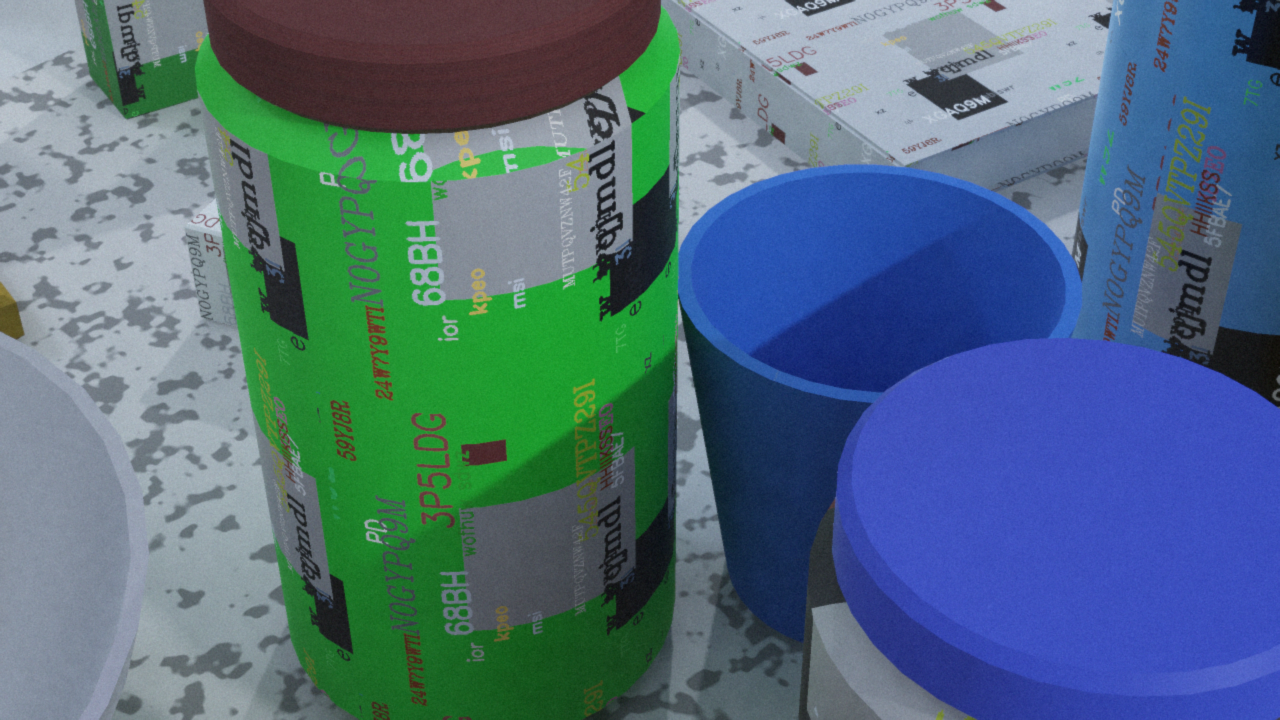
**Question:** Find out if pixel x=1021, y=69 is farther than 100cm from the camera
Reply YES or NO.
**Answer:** NO

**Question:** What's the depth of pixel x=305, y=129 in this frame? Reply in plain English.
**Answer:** Pixel x=305, y=129 lies at roughly 28.9cm from the camera.

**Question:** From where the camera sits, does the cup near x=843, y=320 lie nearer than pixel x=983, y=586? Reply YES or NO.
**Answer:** NO

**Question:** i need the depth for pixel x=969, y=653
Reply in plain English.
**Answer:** The distance between the camera and pixel x=969, y=653 comes out to 24.8cm.

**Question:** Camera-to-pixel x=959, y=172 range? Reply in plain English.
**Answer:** The distance between the camera and pixel x=959, y=172 comes out to 51.0cm.

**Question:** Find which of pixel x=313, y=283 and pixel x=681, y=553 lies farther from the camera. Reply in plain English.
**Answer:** In terms of distance to the camera, between pixel x=313, y=283 and pixel x=681, y=553 the larger belongs to pixel x=681, y=553.

